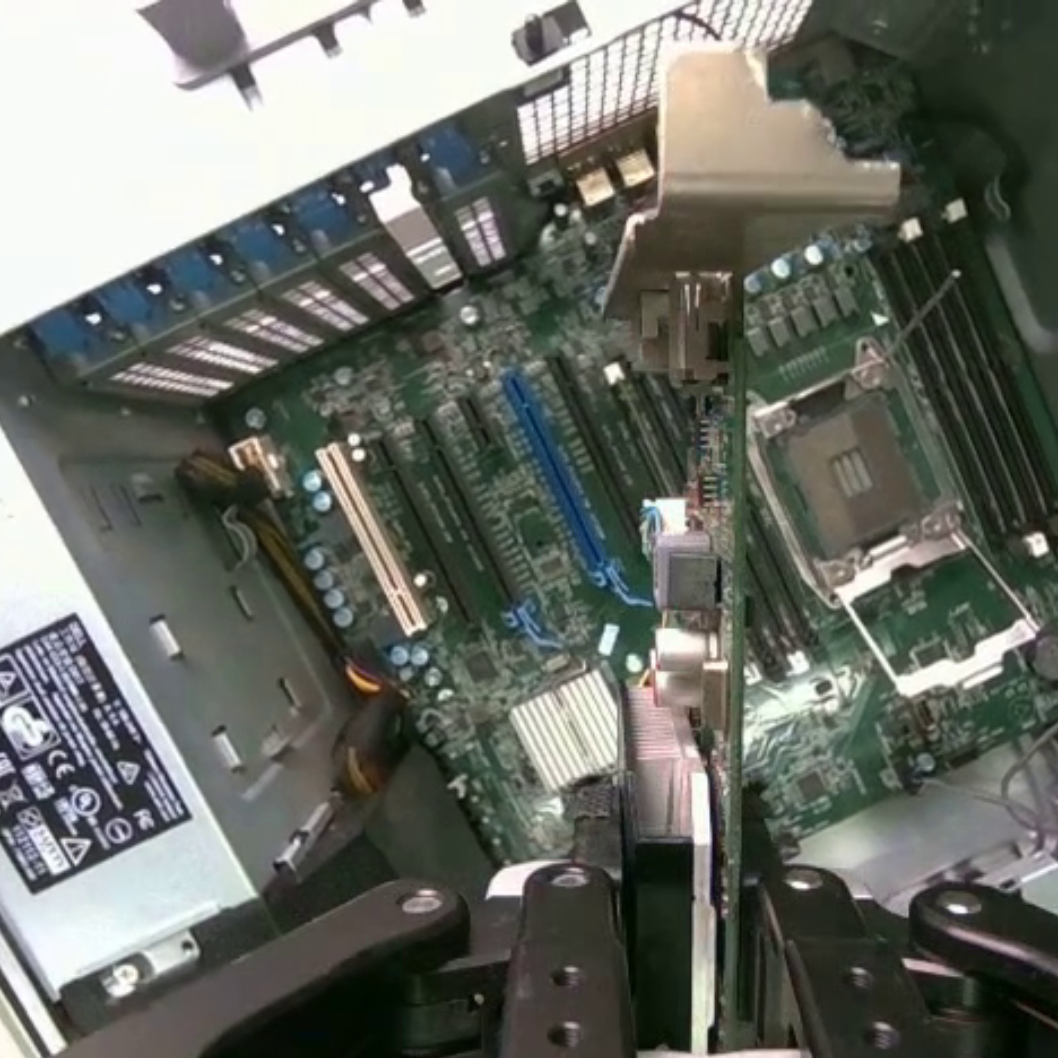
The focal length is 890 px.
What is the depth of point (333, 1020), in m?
0.09
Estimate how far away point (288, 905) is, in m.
0.25
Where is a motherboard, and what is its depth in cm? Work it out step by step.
Location: (475, 462)
Edges: (548, 222), (865, 806)
Apparent size = sqrt((865 - 548)^2 + (806 - 222)^2) = 664 px
True size ≈ 29.3 cm
Distance from the camera = focal length * true size / apparent size = 890 * 29.3 / 664 = 39.3 cm
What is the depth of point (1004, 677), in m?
0.40
